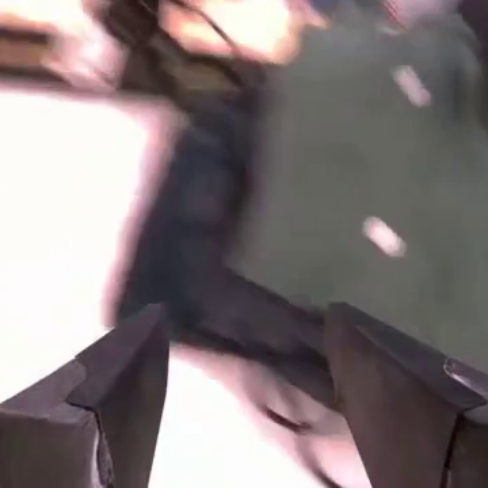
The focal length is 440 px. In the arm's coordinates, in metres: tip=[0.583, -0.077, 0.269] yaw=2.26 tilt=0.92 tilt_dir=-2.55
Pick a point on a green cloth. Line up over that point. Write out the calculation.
Green cloth: pixel (477, 194)
Where the gripper would land: (178, 455)
Gap right in the picture ~ 0.156 m
Gap up in the picture ~ 0.119 m
Picture right, in the arm's axes = (cos(yaw), sin(yaw)) = (cos(2.26), sin(2.26)) = (-0.636, 0.772)
Picture up, in the arm's axes = (-sin(yaw), cos(yaw)) = (-0.772, -0.636)
Move = gap right * picture right + gap up * picture up = 0.156 * (-0.636, 0.772) + 0.119 * (-0.772, -0.636) = (-0.191, 0.045) m
Target = tip + move = (0.583, -0.077) + (-0.191, 0.045) = (0.392, -0.032) m
Length of the move = sqrt((-0.191)**2 + 0.045**2) = 0.196 m
Already lined up (within 0.02 m)? 0.196 >= 0.02, so no
